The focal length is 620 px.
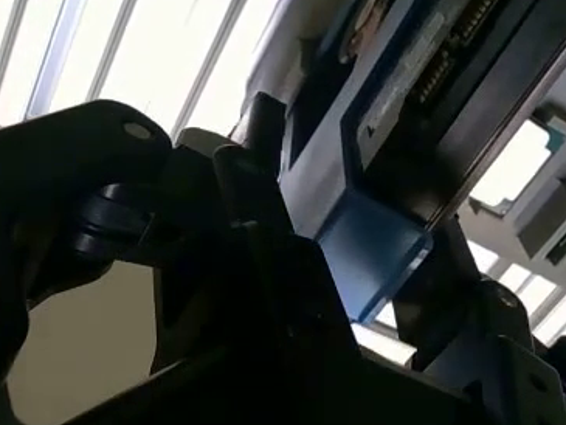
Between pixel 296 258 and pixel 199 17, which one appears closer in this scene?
pixel 296 258

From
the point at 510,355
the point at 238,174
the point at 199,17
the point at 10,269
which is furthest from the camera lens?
the point at 199,17

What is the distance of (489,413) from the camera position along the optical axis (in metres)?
0.09

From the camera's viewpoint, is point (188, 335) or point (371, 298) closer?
point (188, 335)

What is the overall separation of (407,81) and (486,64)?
17 millimetres

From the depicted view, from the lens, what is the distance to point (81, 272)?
0.344ft

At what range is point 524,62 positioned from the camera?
11.0cm

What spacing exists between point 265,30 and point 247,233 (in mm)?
179

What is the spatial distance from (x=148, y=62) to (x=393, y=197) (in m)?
0.18

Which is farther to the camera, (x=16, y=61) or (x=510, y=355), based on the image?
(x=16, y=61)

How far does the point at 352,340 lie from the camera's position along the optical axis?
84 mm

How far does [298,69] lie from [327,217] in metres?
0.13

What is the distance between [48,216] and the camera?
0.09 m

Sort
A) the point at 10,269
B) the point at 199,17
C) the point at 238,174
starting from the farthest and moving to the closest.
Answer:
the point at 199,17
the point at 238,174
the point at 10,269

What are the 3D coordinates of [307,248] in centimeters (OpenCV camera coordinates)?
(0.4, 0.6, 9.9)

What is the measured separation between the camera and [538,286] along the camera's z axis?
0.32 metres

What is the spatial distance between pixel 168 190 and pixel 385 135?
4.5 cm

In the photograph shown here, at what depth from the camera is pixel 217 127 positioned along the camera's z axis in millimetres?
286

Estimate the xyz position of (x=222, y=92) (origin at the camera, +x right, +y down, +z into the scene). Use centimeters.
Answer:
(-2.7, -5.4, 27.6)

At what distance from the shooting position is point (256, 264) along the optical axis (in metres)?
0.09

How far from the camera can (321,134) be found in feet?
0.50

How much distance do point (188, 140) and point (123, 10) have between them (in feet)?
0.51

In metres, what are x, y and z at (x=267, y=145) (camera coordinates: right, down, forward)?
(-0.003, -0.015, 0.136)
